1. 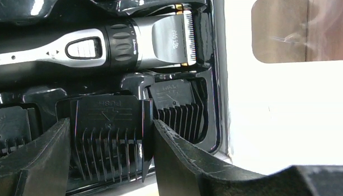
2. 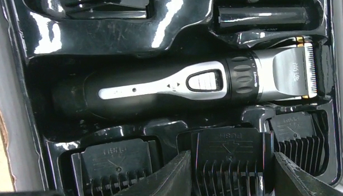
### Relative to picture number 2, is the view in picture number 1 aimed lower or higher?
Lower

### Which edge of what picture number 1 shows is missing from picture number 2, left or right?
Right

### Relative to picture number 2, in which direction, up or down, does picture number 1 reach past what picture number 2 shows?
Down

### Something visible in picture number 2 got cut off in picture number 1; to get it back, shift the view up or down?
Up

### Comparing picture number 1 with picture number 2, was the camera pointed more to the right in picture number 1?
Yes

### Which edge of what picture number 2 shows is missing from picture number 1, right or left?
Left

